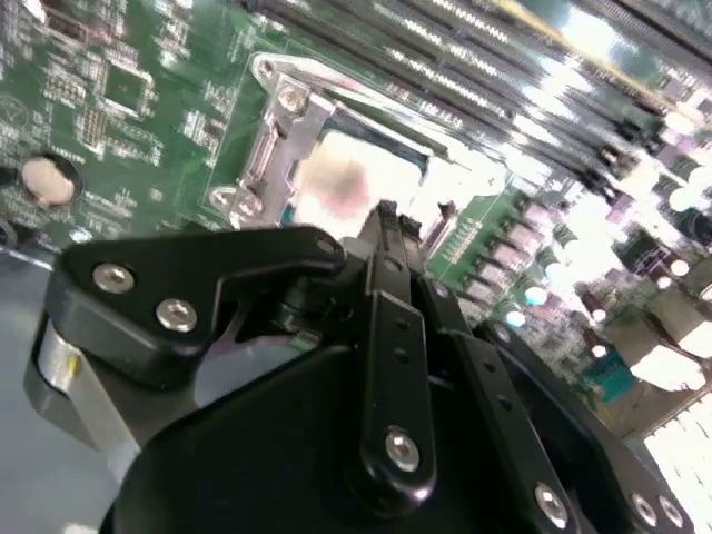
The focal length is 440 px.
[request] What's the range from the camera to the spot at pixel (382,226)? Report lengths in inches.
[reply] 5.9 in
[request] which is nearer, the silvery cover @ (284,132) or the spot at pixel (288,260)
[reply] The spot at pixel (288,260)
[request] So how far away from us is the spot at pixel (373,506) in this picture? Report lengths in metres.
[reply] 0.059 m
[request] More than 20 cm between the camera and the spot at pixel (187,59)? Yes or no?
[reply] No
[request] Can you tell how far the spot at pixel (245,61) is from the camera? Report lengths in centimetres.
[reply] 15.4 cm
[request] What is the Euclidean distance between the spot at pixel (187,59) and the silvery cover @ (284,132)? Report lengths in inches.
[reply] 1.6 in
